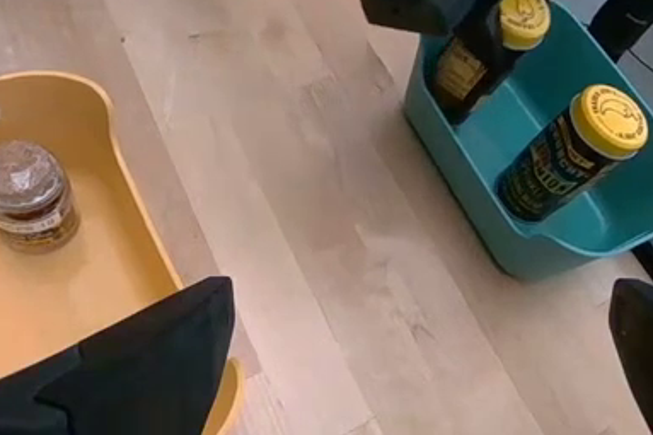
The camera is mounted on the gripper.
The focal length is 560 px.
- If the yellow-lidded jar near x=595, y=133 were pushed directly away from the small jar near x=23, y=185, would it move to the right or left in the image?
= right
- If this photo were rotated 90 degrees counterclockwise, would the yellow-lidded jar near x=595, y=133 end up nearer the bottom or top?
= top
